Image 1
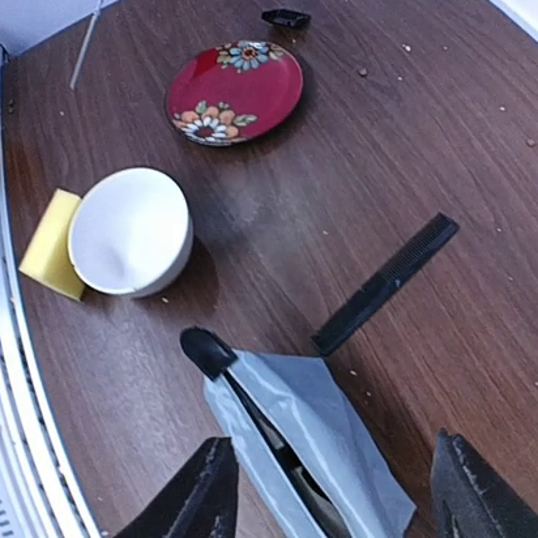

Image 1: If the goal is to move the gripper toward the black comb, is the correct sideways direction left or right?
right
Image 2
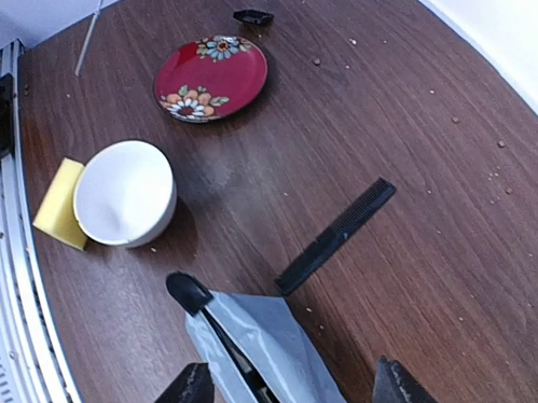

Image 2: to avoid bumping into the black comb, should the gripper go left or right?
left
